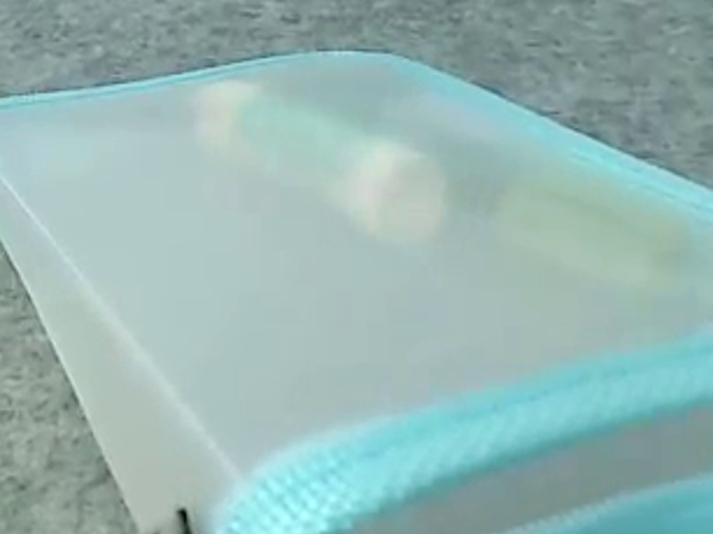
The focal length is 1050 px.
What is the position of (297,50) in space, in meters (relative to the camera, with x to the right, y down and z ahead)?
(-0.017, -0.062, 0.312)

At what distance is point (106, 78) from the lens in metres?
0.309

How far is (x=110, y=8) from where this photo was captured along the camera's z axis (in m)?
0.325

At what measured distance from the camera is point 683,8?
289 millimetres

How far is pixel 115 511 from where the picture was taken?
0.205 metres

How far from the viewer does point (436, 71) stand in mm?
297

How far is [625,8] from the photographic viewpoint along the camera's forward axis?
0.961 feet

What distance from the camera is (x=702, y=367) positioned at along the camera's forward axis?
0.425ft

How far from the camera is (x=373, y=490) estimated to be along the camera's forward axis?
4.47 inches

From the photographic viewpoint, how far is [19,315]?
241mm

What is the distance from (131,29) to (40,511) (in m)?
0.162

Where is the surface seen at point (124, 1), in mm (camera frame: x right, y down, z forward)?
(-71, -80, 327)

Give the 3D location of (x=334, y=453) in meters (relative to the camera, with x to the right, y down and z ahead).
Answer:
(-0.002, 0.021, 0.116)
